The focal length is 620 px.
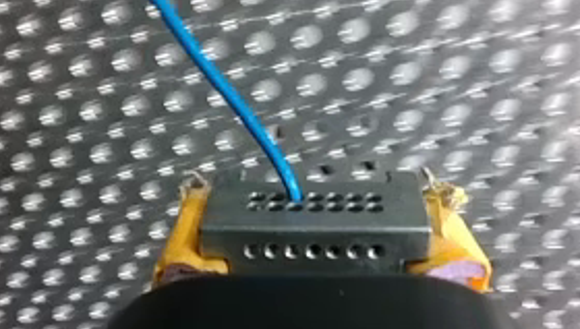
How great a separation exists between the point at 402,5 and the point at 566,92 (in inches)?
3.00

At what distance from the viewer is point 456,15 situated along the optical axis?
0.824 ft

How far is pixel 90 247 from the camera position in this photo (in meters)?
0.311

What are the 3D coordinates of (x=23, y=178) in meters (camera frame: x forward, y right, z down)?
(0.305, -0.127, 0.007)

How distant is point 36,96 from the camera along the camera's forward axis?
0.954 feet

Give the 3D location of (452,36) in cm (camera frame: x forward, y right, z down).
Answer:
(25.4, 6.6, -5.2)

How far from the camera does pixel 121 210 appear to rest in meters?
0.302

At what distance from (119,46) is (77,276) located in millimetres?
119

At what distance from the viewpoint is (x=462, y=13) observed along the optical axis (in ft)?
0.822

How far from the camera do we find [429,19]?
0.832 ft

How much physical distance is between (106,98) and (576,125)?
20.4 cm

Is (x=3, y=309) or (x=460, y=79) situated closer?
(x=460, y=79)

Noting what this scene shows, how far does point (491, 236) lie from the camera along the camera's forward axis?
0.907ft

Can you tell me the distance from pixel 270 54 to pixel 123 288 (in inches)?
5.56

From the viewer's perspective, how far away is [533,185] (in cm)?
26.6

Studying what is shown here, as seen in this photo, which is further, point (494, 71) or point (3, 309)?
point (3, 309)
